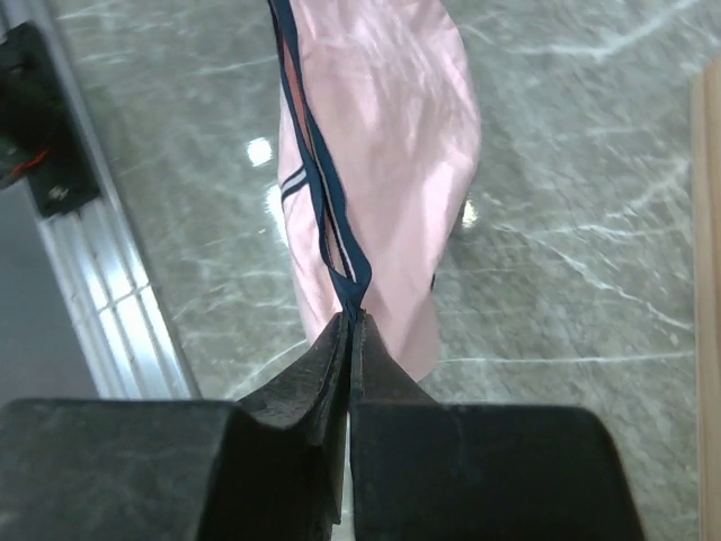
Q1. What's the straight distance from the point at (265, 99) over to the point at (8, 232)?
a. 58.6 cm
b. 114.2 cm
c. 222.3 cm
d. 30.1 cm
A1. d. 30.1 cm

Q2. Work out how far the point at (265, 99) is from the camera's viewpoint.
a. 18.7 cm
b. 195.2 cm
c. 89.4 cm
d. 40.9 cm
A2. d. 40.9 cm

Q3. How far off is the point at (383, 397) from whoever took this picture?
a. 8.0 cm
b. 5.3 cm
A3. a. 8.0 cm

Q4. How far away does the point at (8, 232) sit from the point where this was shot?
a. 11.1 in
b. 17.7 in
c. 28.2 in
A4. b. 17.7 in

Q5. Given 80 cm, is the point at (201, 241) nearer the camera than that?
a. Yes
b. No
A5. a. Yes

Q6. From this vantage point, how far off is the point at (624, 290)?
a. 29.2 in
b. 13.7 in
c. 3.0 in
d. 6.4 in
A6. b. 13.7 in

